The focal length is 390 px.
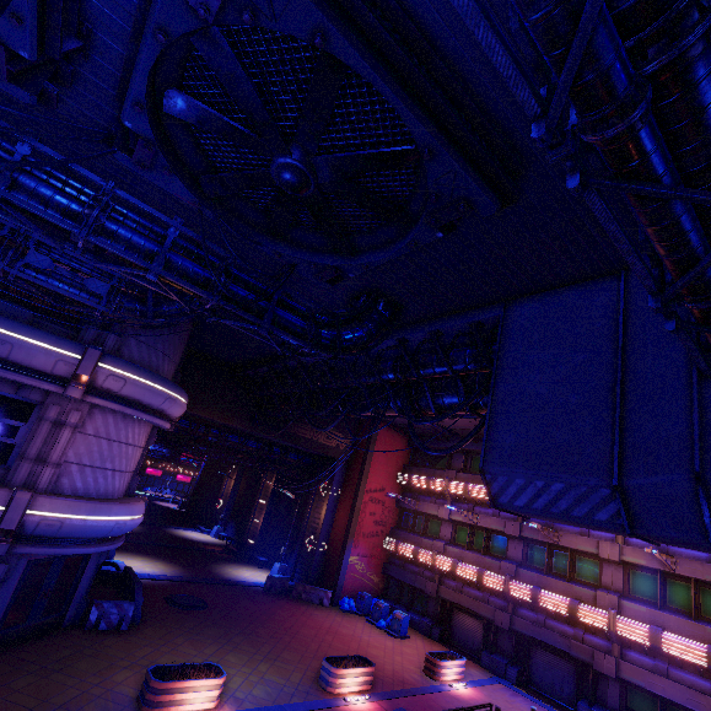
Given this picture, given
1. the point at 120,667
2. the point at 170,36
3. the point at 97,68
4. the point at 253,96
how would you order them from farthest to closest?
the point at 120,667, the point at 97,68, the point at 253,96, the point at 170,36

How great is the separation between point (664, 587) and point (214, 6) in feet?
78.7

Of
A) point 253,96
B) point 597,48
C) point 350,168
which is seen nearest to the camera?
point 597,48

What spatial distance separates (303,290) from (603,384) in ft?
29.2

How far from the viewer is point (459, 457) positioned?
27339mm

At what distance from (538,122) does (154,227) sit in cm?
808

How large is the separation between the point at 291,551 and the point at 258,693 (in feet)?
59.4

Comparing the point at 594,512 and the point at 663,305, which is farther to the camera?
the point at 594,512

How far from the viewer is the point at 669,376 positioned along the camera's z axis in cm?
610

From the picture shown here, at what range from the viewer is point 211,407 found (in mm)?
23835

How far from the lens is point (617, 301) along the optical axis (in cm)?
830

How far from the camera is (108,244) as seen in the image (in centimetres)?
754

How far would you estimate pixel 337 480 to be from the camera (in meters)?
29.0

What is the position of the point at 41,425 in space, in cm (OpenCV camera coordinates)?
(-997, 226, 1269)

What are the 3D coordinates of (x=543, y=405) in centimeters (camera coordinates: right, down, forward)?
(419, 114, 860)

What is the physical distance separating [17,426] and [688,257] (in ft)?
55.1

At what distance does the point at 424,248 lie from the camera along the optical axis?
9452 mm

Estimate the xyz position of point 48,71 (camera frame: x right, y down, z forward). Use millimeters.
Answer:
(-4978, -4590, 6715)

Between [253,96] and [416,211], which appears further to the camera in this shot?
[416,211]

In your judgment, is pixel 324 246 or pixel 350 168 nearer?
pixel 350 168

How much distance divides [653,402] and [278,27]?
7547 mm

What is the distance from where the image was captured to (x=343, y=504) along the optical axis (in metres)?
28.3

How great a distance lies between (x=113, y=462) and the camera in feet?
47.1
